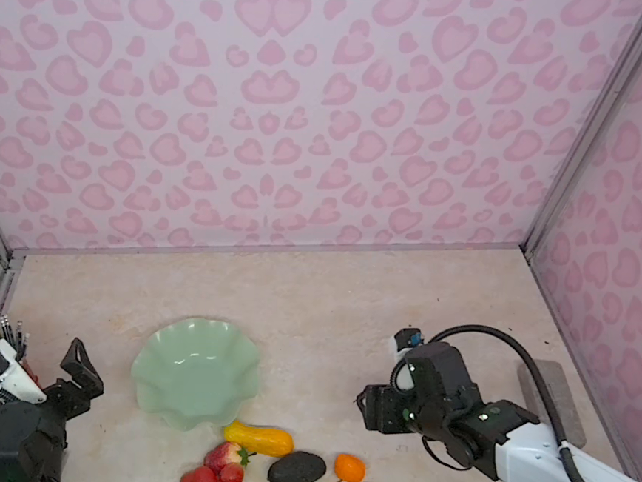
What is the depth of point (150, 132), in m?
1.05
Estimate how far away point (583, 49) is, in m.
0.93
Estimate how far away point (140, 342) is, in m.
1.07
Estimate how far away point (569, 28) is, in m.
0.91
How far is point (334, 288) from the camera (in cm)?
116.1
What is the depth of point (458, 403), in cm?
66.1
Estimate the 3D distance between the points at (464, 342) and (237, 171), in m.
0.56
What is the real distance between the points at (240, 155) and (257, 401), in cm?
47.9
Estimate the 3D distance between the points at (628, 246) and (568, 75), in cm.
32.0
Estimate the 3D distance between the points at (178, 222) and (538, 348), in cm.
77.2
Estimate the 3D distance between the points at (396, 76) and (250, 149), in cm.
29.4
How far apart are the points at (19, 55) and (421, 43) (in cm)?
67.7
